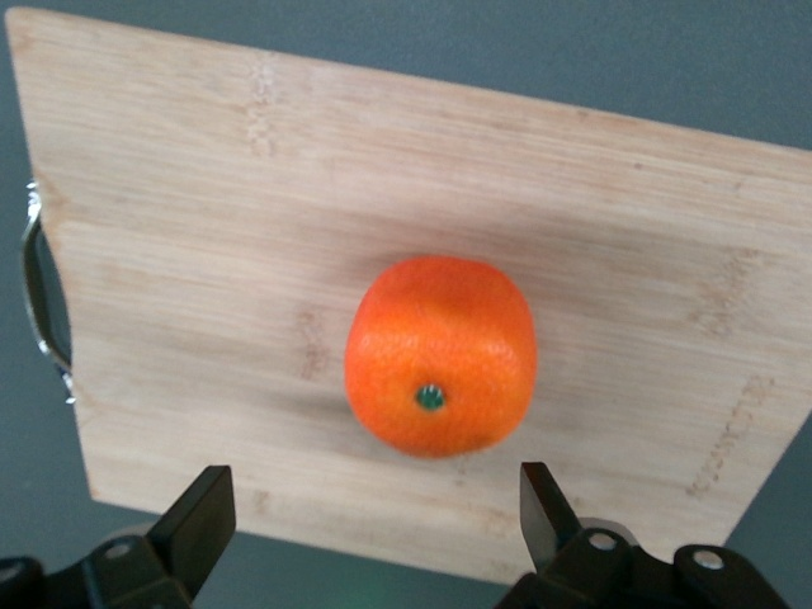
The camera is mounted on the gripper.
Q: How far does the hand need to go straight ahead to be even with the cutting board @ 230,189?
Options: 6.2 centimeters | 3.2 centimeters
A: 3.2 centimeters
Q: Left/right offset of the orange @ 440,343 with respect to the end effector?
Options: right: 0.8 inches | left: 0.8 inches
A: right: 0.8 inches
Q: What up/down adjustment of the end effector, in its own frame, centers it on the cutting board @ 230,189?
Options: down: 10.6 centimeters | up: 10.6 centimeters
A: up: 10.6 centimeters
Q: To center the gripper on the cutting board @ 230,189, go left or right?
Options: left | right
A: left
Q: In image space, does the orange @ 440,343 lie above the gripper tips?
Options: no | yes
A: yes
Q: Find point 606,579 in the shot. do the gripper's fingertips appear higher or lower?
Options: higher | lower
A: higher
